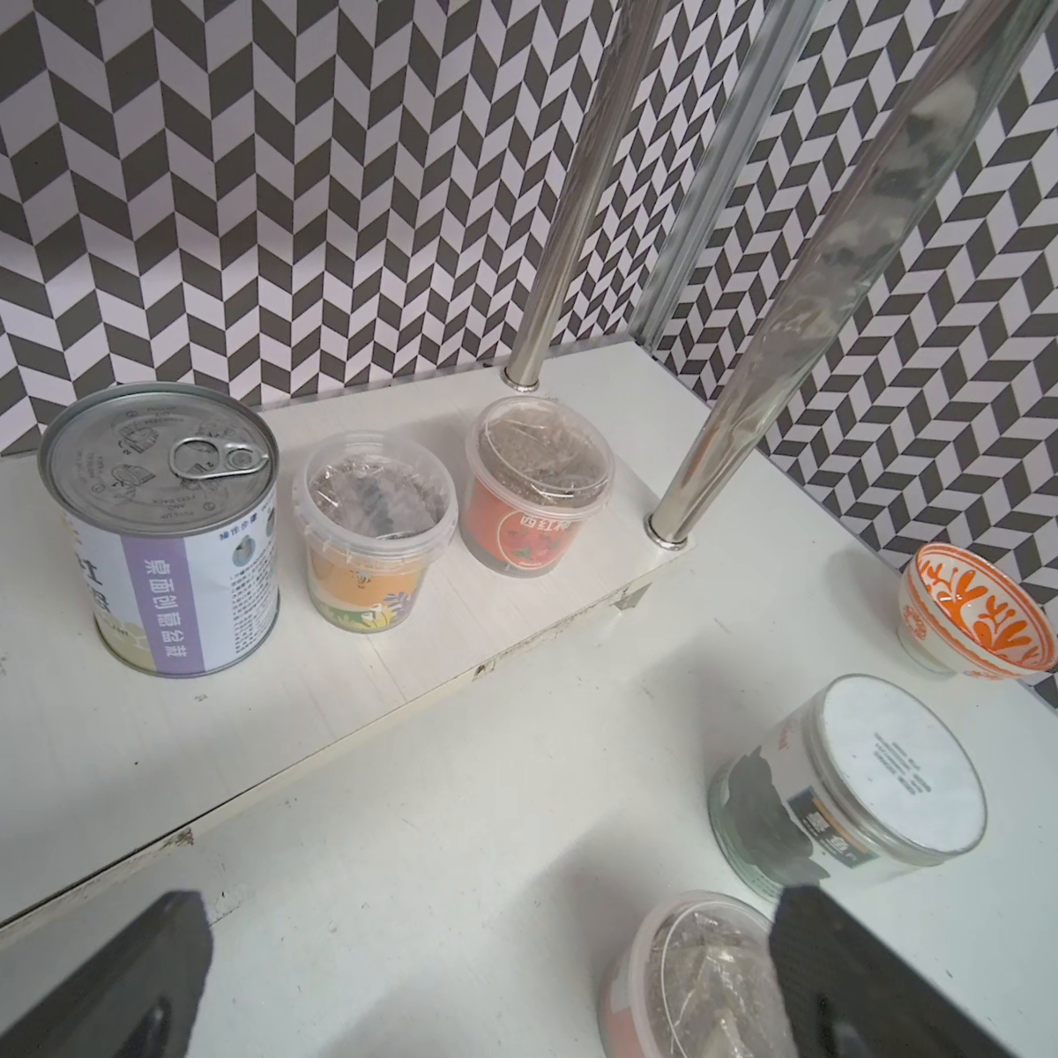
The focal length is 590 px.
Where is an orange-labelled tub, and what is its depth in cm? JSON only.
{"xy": [536, 495], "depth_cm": 29.0}
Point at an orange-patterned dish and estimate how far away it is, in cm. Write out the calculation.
Pixel: (974, 608)
Endpoints: (900, 599), (1050, 626)
Apparent size = √((1050 - 900)² + (626 - 599)²) = 152 px
True size ≈ 12.0 cm
Distance = focal length · true size / apparent size = 590 · 12.0 / 152 = 46.6 cm
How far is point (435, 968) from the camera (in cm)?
26.5
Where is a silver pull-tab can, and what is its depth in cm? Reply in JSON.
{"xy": [161, 530], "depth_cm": 19.0}
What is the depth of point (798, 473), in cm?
66.5
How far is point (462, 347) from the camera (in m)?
0.569
